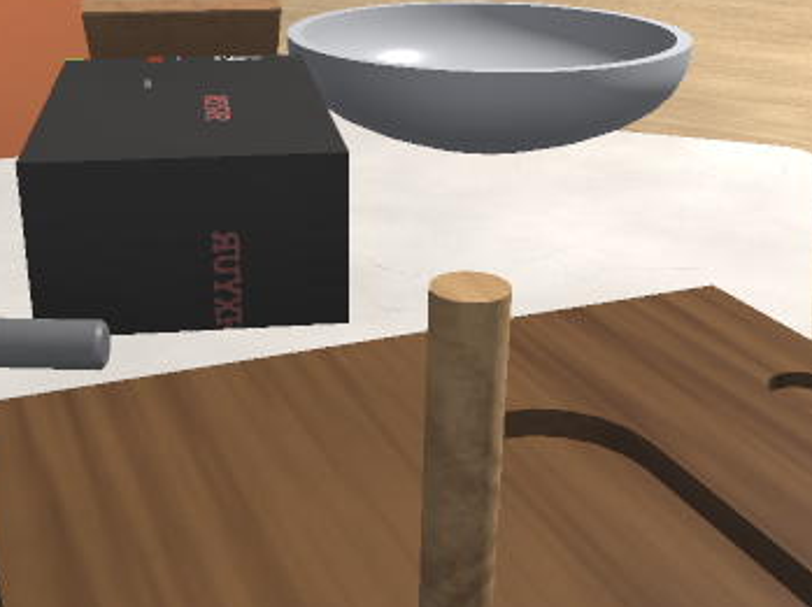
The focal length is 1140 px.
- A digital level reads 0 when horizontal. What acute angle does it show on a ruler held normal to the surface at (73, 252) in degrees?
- 0°
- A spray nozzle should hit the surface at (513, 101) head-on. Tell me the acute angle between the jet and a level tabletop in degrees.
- 14°
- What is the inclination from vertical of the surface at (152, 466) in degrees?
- 90°
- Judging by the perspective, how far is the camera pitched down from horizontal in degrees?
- 23°
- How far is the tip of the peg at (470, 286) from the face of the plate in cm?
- 4.9 cm
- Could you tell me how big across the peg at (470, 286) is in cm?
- 0.8 cm
